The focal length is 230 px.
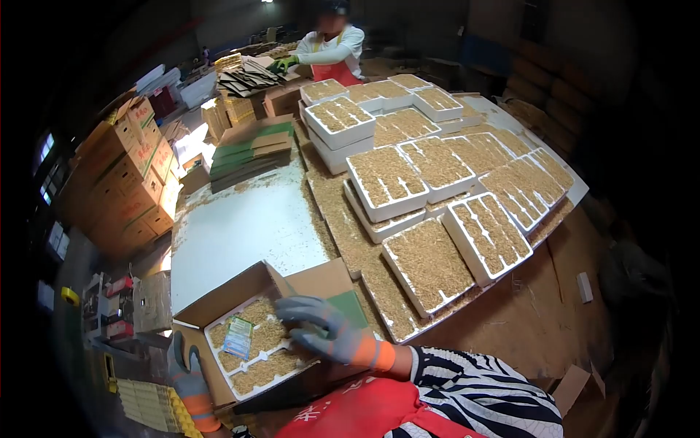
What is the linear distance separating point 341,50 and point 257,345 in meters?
1.34

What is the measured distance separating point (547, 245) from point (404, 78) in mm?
2122

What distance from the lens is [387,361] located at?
0.954 ft

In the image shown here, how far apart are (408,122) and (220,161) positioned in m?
0.97

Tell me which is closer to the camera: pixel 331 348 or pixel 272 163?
pixel 331 348

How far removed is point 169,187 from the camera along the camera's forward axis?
5.843 ft

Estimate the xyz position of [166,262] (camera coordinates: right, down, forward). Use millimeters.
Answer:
(-2104, 389, 1545)

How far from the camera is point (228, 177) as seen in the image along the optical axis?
94.9 cm

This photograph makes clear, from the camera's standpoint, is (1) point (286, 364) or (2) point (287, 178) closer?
(1) point (286, 364)

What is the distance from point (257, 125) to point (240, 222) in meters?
0.59

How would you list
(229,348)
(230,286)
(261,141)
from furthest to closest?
(261,141)
(230,286)
(229,348)

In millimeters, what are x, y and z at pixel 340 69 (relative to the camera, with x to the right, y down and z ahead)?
(-199, -962, 1148)

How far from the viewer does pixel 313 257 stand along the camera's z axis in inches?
29.87

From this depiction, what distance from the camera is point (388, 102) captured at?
3.398ft

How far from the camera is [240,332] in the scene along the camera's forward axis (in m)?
0.37

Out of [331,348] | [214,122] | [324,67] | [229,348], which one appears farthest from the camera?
[214,122]

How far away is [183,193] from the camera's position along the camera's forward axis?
0.97 m

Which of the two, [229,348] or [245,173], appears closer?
[229,348]

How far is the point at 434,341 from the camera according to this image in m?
1.24

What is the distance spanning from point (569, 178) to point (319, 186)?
1.13 m

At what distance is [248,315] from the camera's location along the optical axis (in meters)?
0.39

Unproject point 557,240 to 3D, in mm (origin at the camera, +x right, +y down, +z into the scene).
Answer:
(2034, 175, 1838)

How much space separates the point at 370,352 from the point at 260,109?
3.85 meters
